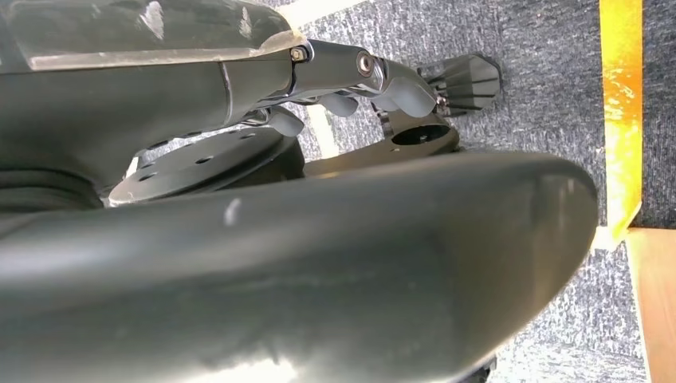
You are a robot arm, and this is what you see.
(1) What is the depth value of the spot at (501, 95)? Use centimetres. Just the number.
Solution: 59.6
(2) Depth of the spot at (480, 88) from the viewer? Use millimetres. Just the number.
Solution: 597
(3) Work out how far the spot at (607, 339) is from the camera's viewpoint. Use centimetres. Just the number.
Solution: 71.3
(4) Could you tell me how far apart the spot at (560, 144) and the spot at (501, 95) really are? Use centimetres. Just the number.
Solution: 13.1
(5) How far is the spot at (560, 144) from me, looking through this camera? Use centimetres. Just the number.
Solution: 58.8
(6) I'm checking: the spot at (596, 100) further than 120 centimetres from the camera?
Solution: No
